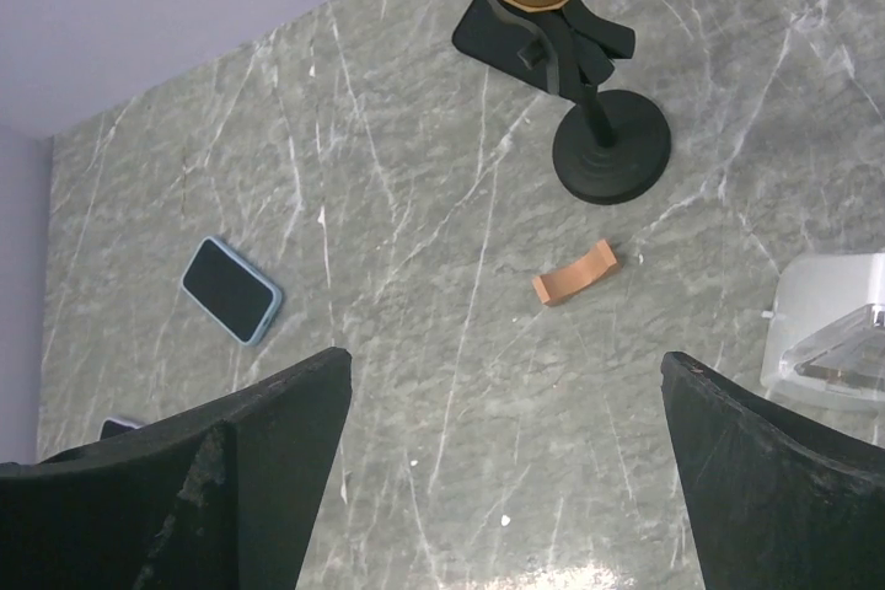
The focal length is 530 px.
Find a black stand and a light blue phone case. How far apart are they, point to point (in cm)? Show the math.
Black stand: at (612, 144), depth ≈ 48.4 cm
Light blue phone case: at (232, 289), depth ≈ 62.8 cm
Offset across the image ≈ 44.5 cm
Depth offset = 62.8 - 48.4 = 14.4 cm
Total distance = √(offset across the image² + depth offset²) = √(44.5² + 14.4²) = 46.8 cm
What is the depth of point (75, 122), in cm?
81.9
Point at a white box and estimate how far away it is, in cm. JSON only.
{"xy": [872, 325], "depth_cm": 24.2}
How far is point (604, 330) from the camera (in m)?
0.48
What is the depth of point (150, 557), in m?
0.07
